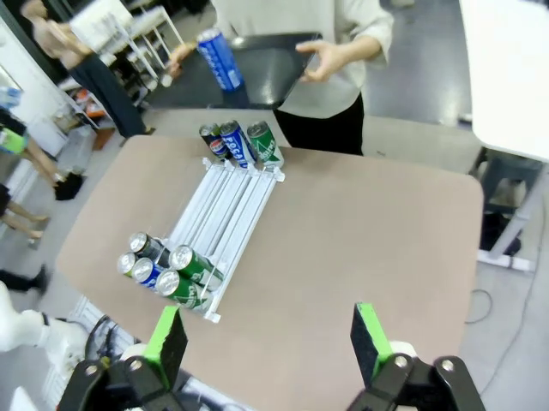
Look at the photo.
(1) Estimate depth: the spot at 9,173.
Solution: I'd say 10.0 feet.
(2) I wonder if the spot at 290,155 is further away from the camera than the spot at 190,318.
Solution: Yes
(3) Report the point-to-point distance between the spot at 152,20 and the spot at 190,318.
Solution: Best guess: 10.1 feet.
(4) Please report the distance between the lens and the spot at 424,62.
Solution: The camera is 7.1 feet from the spot at 424,62.
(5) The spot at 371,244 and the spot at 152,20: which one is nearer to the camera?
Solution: The spot at 371,244 is nearer.
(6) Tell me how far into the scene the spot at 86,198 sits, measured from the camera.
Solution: The depth is 8.6 feet.
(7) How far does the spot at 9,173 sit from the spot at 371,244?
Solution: Just about 14.8 feet.
